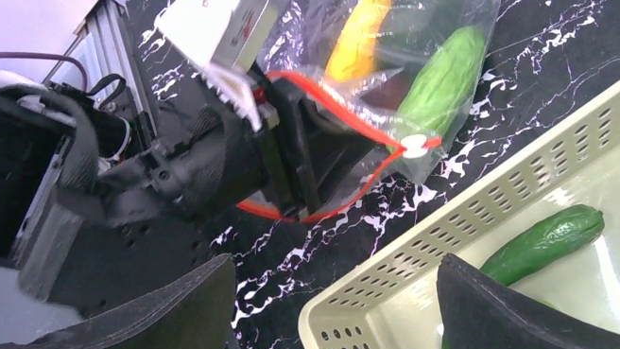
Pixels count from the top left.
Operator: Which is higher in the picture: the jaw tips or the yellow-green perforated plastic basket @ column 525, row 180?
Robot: In the picture, the yellow-green perforated plastic basket @ column 525, row 180 appears higher than the jaw tips.
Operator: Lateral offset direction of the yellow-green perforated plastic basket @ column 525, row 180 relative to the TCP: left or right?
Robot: For the yellow-green perforated plastic basket @ column 525, row 180, it's right.
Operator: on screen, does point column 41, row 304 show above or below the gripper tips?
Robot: Point column 41, row 304 appears below the gripper tips in the photo.
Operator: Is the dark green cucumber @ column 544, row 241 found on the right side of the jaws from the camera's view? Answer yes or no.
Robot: yes
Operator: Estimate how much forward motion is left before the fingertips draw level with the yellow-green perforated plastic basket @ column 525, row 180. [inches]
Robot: That'd be 4 in.
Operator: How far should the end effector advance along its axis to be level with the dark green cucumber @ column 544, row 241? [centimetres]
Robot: Approximately 7 cm.
